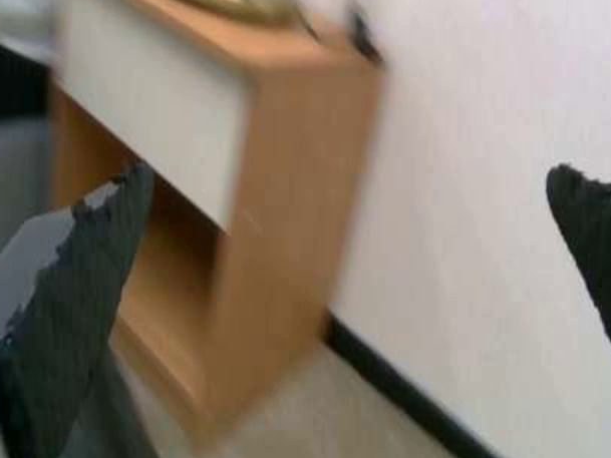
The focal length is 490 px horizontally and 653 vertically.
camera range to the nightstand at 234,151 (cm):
55.7
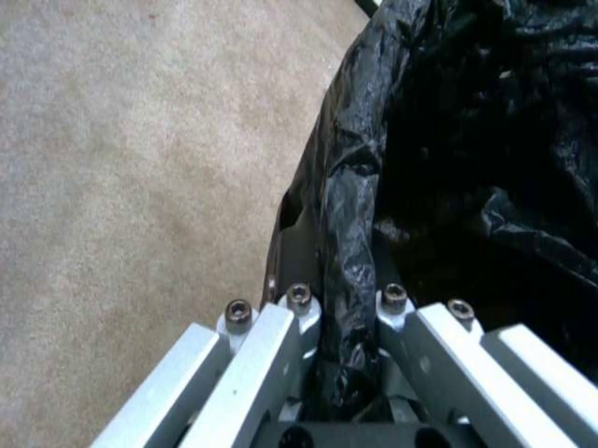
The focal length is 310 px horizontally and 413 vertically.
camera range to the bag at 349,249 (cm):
9.0
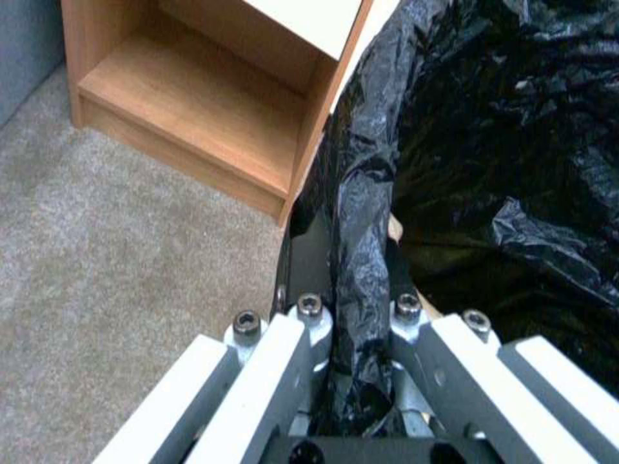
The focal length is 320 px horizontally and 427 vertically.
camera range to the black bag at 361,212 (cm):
10.1
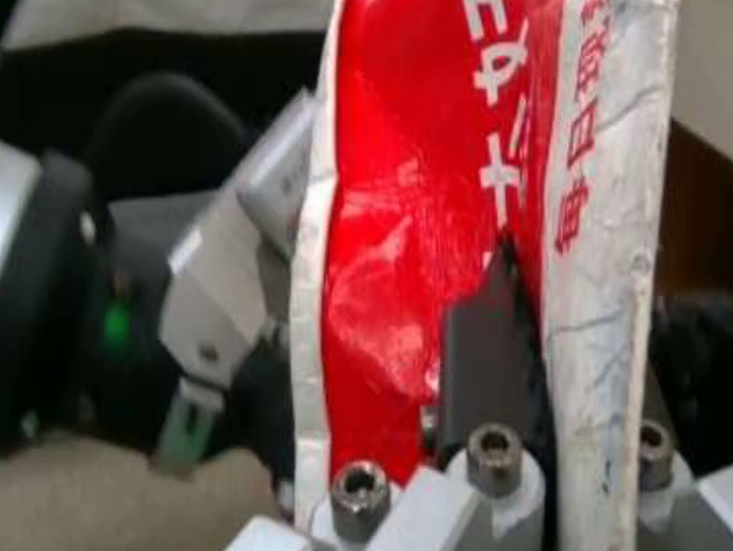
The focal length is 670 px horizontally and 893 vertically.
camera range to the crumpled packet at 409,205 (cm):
14.8
